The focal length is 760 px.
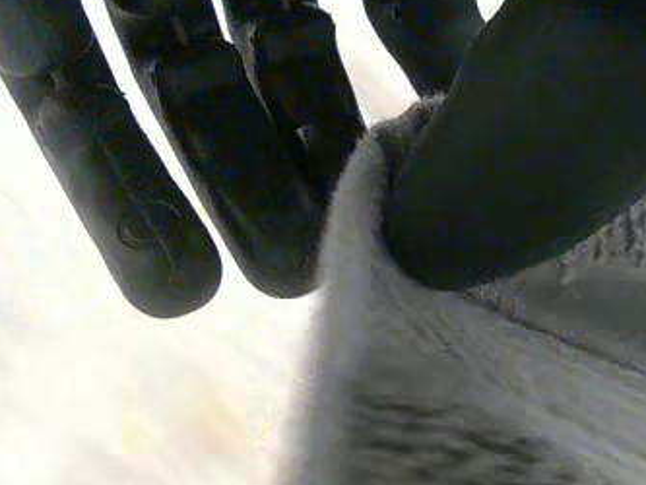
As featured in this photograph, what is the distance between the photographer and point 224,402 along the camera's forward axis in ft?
1.967

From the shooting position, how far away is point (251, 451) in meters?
0.589

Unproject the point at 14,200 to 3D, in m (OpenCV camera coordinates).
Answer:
(-0.254, -0.033, 0.651)

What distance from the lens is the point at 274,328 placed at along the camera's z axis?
61.4 centimetres

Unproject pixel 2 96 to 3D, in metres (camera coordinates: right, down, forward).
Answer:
(-0.272, -0.124, 0.678)

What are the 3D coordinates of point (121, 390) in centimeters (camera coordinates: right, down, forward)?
(-15.9, 11.8, 60.5)

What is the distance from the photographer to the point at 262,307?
619mm

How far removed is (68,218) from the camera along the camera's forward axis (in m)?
0.645

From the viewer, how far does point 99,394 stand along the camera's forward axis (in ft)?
1.985

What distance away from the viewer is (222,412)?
59.8cm

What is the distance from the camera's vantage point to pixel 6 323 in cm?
62.4

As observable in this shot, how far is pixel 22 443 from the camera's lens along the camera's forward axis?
598mm
